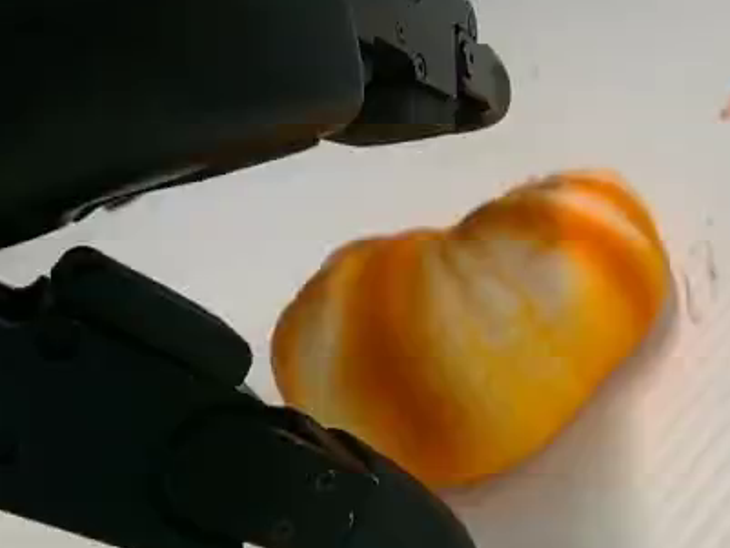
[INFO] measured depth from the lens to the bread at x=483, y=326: 15.2cm
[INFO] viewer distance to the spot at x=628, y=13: 31.9cm
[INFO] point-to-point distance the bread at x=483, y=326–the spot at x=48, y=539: 18.8cm
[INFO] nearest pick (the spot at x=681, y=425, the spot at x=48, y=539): The spot at x=681, y=425
